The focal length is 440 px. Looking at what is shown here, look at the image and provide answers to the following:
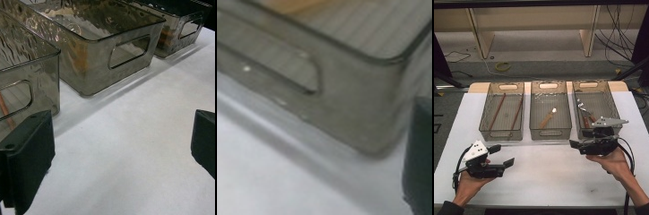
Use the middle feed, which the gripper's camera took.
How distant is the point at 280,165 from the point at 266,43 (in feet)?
0.222

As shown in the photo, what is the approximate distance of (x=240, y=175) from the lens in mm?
226

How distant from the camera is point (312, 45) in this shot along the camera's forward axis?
7.20 inches

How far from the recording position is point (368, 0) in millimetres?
297

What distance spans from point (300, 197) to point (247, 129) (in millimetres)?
50

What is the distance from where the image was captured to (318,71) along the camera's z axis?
0.641 ft

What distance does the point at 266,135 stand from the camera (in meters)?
0.241

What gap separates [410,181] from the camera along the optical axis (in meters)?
0.101

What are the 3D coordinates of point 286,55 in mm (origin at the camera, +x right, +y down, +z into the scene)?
(-21, -28, 233)

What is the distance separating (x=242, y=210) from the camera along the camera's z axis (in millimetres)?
215

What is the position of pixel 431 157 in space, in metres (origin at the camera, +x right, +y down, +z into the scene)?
(0.021, 0.010, 0.094)

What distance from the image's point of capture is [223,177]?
226 millimetres

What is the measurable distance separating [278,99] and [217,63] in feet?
0.154

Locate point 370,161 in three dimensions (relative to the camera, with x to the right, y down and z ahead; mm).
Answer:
(22, 27, 230)

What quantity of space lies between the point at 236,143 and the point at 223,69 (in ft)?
0.163

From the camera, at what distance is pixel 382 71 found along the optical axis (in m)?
0.169

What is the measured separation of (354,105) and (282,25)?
0.047 metres
